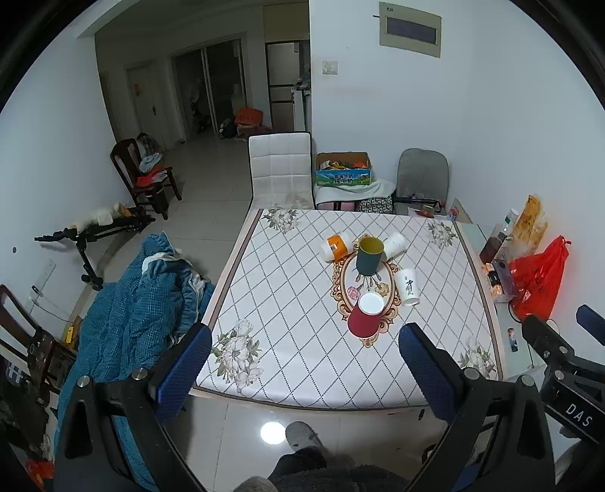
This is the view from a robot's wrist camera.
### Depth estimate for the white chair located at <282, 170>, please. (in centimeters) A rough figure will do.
Somewhere near 152 cm.

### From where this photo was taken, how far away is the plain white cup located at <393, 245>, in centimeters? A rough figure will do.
It's roughly 74 cm from the lens.

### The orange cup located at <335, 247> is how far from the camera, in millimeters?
Depth: 729 mm.

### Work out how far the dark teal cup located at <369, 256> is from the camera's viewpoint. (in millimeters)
Around 652 mm.

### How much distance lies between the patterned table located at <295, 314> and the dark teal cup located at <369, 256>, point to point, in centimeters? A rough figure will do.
roughly 27 cm

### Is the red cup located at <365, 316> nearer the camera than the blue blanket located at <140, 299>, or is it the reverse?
The red cup is in front.

